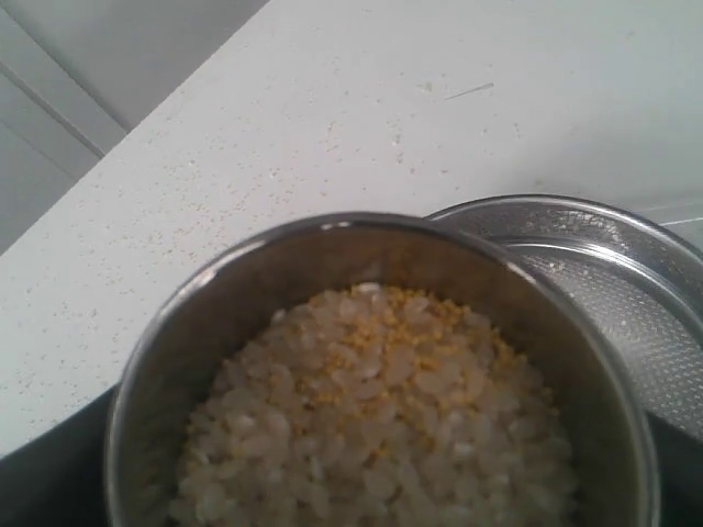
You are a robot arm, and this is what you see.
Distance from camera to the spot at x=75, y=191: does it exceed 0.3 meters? yes
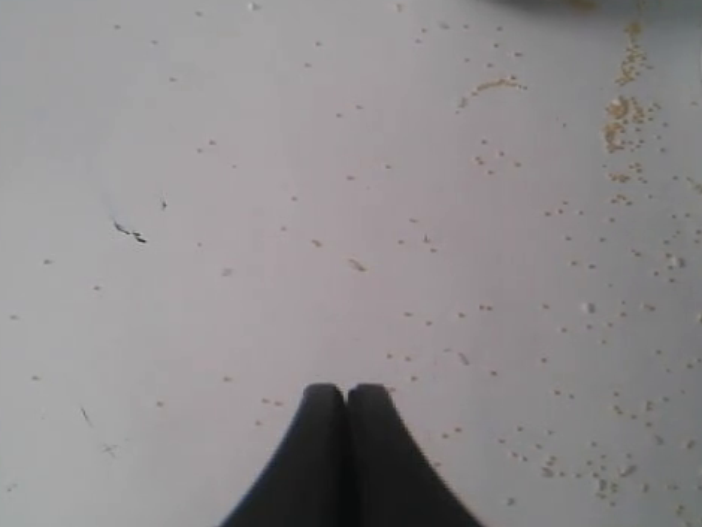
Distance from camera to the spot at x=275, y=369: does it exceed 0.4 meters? no
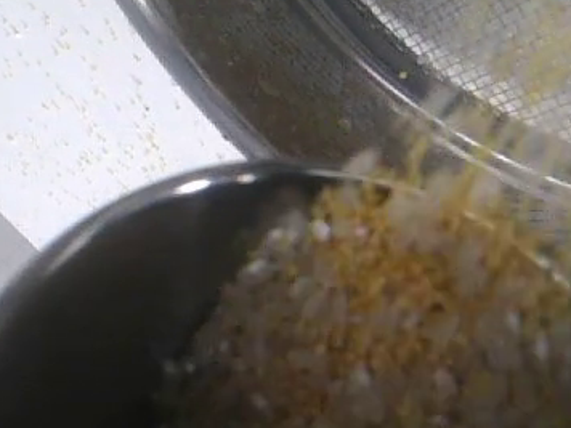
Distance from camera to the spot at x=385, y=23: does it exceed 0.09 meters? yes
